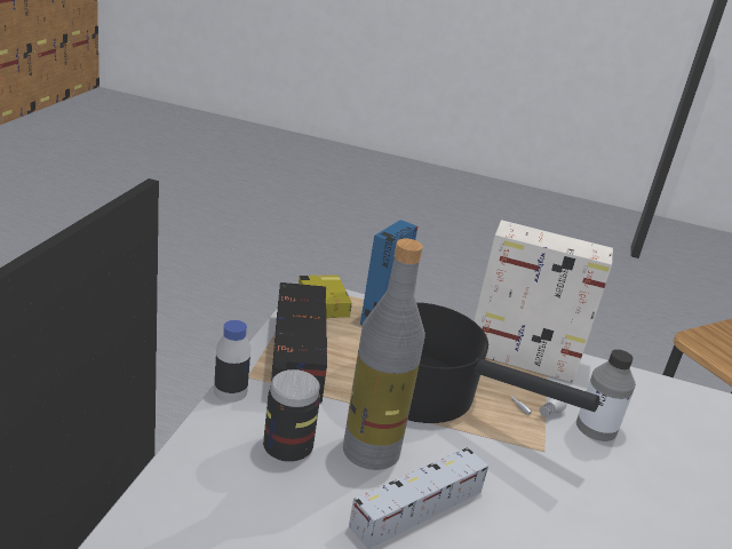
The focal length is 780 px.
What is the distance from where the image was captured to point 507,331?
121.1cm

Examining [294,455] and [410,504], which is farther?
[294,455]

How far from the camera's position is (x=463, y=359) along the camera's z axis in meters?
1.178

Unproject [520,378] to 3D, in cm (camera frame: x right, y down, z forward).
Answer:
(20.5, 13.7, 102.3)

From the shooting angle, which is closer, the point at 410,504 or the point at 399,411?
the point at 410,504

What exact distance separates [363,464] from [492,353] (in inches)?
13.63

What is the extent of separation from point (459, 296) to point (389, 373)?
81.83 inches

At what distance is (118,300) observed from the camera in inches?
54.11

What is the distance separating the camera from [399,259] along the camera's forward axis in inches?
34.23

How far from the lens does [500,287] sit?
1.183 meters

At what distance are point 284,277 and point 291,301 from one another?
173.4cm

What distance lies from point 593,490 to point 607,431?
11.2cm

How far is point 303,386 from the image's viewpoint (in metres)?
0.946

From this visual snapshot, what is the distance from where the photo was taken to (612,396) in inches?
41.77

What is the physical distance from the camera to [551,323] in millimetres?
1182

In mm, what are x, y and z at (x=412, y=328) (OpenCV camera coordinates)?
(54, 63, 899)

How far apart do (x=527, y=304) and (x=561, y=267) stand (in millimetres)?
81

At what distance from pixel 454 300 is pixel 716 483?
6.229ft

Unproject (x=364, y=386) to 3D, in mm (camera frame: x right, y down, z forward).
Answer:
(-2, 134, 933)

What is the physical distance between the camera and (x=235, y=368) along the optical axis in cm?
103.5
